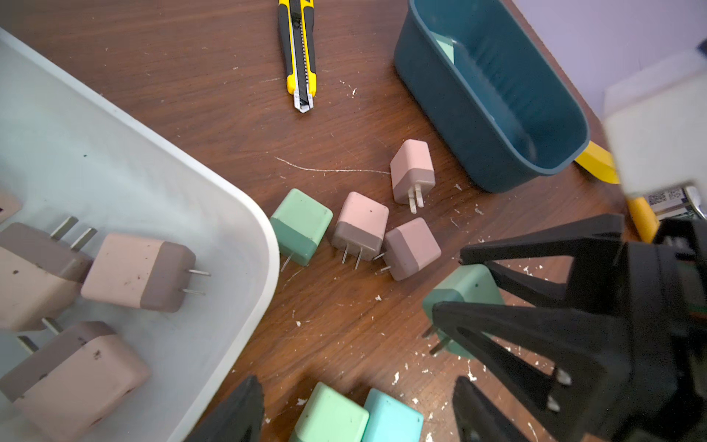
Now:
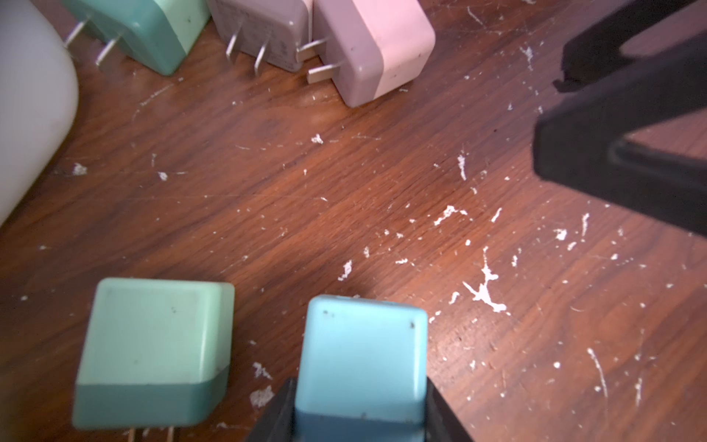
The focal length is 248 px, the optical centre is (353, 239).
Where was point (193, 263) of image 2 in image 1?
[314, 377]
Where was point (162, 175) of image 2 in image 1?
[298, 323]
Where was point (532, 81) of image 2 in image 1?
hidden
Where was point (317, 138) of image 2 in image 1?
[378, 297]
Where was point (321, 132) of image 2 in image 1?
[380, 294]
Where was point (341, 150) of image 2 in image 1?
[390, 304]
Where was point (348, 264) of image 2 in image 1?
[397, 374]
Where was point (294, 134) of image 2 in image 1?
[366, 295]
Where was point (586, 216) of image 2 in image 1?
hidden
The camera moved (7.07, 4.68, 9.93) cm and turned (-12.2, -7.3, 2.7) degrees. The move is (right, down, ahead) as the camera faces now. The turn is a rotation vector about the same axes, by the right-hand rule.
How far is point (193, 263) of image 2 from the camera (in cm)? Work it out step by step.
Same point in image 1: (314, 377)
Lens distortion: small, but non-square pixels can throw off triangulation
Depth ≈ 11.0 cm
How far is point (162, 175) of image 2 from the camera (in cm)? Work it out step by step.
Same point in image 1: (298, 323)
Lens distortion: small
Without the rotation = (298, 323) rotated by (12.2, 7.3, -2.7) degrees = (335, 268)
Shift in x = 335 - 162 = 173 px
Pixels from centre = 335 - 353 = -18 px
Depth = (focal length × move right - pixels from centre × move ahead) / shift = (248 × 7.07 - (-18) × 9.93) / 173 = (1753.36 - (-178.74)) / 173 = 1932.1 / 173 = 11.2 cm
